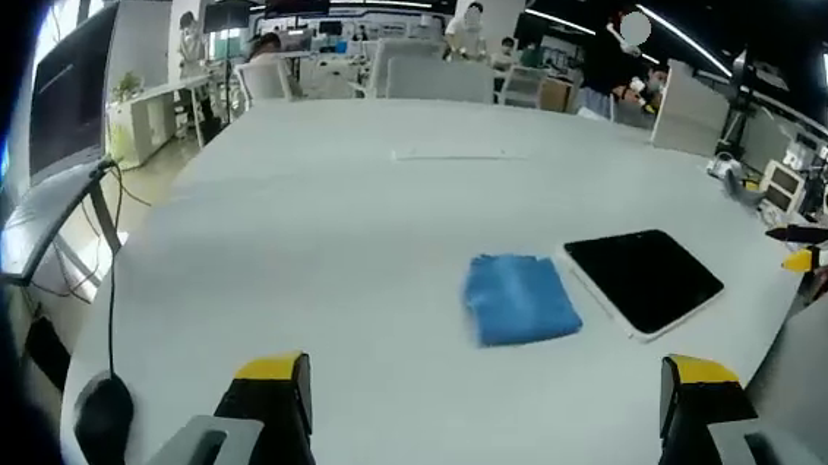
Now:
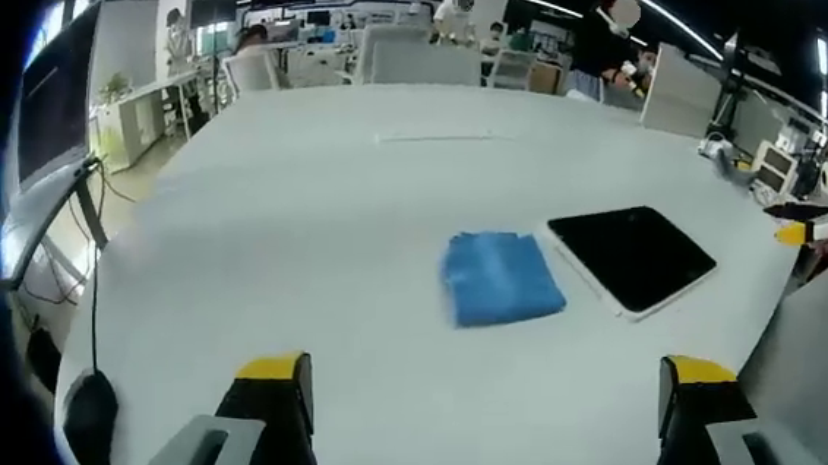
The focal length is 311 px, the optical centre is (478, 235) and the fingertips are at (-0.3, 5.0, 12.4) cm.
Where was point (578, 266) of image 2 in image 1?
[593, 289]
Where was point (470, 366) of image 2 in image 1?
[491, 385]
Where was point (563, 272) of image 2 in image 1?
[579, 294]
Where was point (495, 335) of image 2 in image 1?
[513, 355]
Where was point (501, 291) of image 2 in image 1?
[521, 312]
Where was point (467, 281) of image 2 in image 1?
[488, 302]
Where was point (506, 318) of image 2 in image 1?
[525, 338]
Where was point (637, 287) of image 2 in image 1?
[648, 309]
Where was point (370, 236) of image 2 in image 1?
[390, 255]
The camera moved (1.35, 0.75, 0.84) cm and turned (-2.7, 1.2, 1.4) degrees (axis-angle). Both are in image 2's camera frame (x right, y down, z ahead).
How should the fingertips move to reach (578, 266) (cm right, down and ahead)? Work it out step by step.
Match in image 1: (593, 289)
Lens distortion: small
With the camera's turn undone = (593, 289) rotated by (2.7, -1.2, -1.4) degrees = (586, 271)
Parallax in x = 586 − 578 = 8 px, too small to triangulate
Depth by eye ≈ 31.8 cm
Right of the camera ≈ 10.6 cm
Down from the camera ≈ 3.3 cm
Offset = (right, down, depth) − fingertips = (10.6, 3.3, 31.8) − (-0.3, 5.0, 12.4) = (10.9, -1.7, 19.4) cm
Between the fingers? no
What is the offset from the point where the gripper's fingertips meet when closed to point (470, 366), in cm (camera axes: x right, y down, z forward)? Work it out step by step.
Match in image 1: (491, 385)
Lens distortion: too large to triangulate
Depth by eye ≈ 21.8 cm
Right of the camera ≈ -0.6 cm
Down from the camera ≈ 9.8 cm
Offset = (right, down, depth) − fingertips = (-0.6, 9.8, 21.8) − (-0.3, 5.0, 12.4) = (-0.3, 4.8, 9.4) cm
Between the fingers? no
